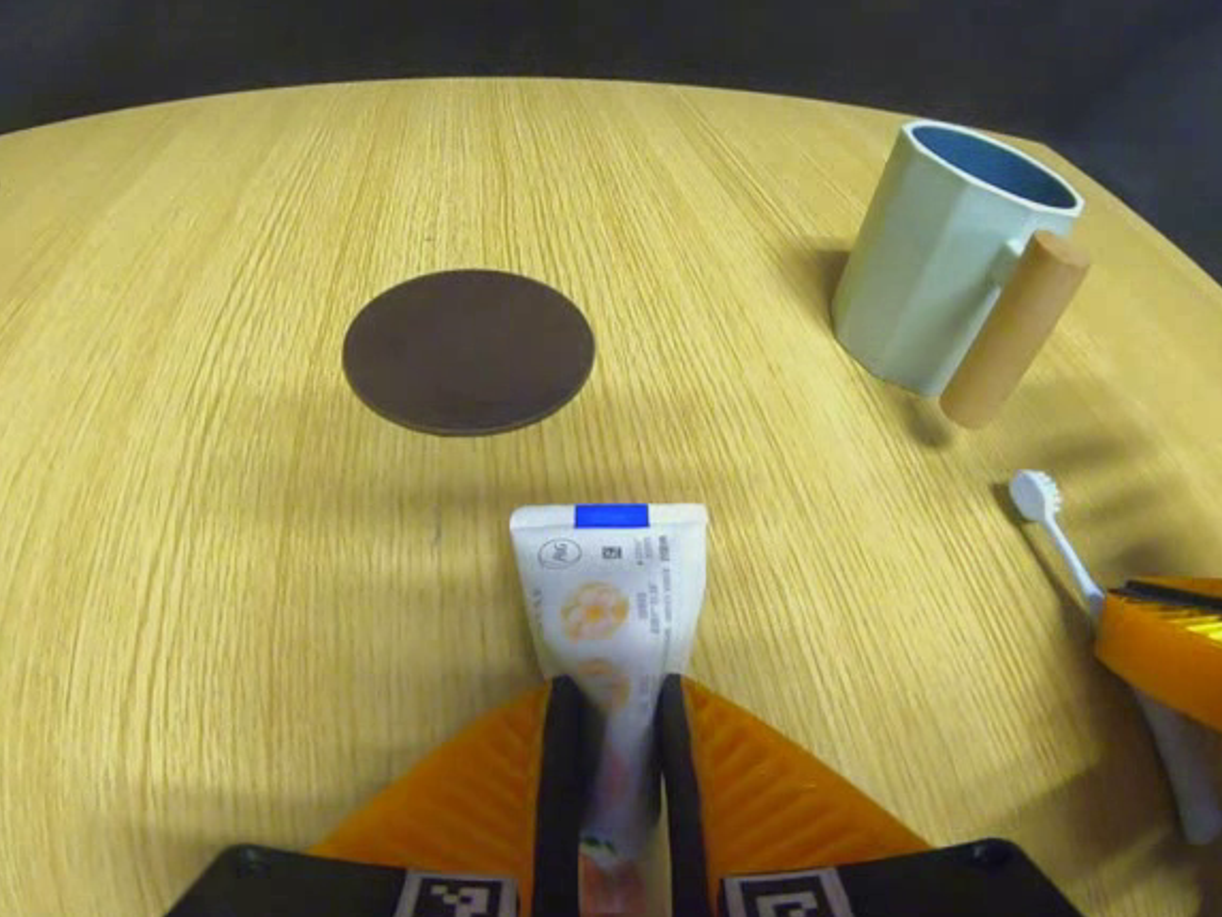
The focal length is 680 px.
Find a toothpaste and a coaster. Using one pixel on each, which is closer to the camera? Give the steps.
Toothpaste: pixel (613, 608), depth ≈ 13.4 cm
Coaster: pixel (468, 350), depth ≈ 24.6 cm
Depths: 13.4 < 24.6
Answer: toothpaste
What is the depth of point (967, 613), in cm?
19.0
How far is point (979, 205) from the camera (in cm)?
19.9
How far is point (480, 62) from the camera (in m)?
0.400
